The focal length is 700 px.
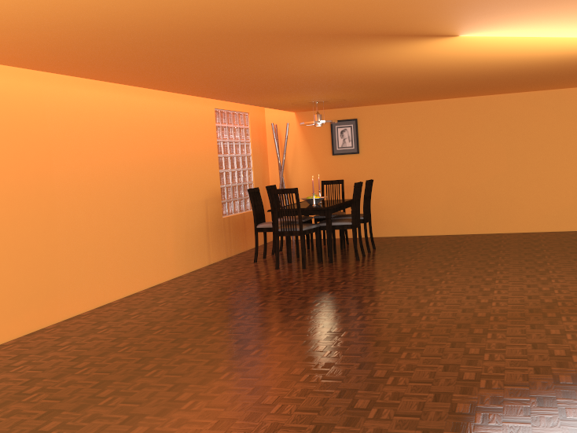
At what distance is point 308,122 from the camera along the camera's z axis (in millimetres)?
7747

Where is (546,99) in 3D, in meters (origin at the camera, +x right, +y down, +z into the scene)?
(3.11, -1.41, 8.35)

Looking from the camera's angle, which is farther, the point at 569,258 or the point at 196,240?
the point at 196,240

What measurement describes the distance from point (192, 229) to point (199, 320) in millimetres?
2495

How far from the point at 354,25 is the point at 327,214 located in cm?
366

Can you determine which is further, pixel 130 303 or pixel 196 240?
pixel 196 240

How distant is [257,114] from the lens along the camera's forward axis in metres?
9.19

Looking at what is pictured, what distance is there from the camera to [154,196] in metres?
6.51

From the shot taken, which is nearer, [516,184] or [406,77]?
[406,77]

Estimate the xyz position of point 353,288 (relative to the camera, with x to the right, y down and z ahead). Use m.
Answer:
(0.53, 0.58, 5.66)

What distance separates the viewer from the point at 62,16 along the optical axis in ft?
9.61

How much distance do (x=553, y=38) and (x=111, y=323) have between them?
11.5 ft

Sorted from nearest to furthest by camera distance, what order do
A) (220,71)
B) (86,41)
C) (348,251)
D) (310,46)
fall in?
(86,41) → (310,46) → (220,71) → (348,251)

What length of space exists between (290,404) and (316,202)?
4.68 m

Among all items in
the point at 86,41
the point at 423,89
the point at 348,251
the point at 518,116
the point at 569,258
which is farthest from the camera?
the point at 518,116

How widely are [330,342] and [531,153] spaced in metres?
5.41

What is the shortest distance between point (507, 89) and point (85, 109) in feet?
15.8

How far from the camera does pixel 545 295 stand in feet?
16.0

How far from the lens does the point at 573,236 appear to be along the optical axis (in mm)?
7858

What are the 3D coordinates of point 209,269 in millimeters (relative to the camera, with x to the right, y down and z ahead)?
(-815, 552, 7210)

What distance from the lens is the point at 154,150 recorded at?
654cm

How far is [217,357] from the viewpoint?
3851 millimetres

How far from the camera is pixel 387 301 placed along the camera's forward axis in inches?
199
